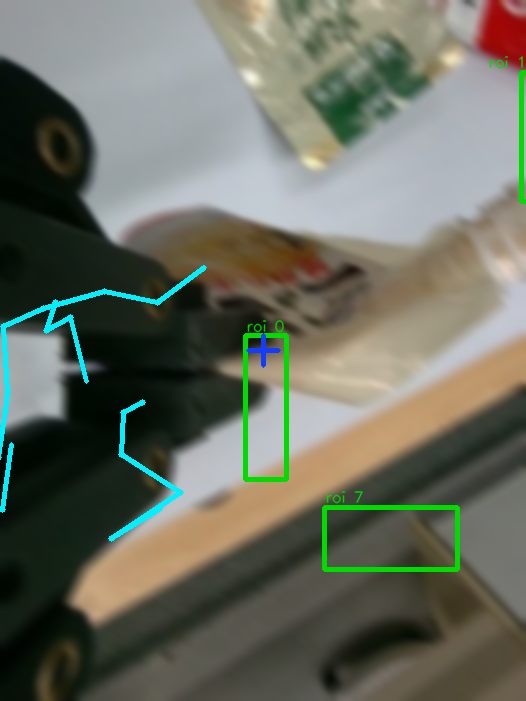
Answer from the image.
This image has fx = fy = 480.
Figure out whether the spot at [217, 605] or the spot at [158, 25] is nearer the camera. The spot at [158, 25].
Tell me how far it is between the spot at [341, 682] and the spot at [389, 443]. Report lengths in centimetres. 153.9 centimeters.
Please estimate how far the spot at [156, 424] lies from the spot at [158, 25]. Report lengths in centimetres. 29.6 centimeters.
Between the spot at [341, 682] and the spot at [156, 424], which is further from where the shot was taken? The spot at [341, 682].
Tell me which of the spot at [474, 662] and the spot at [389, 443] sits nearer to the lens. The spot at [389, 443].
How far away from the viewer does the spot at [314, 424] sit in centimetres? 44.5 centimeters.
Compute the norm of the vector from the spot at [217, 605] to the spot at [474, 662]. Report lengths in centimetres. 66.9 centimeters.
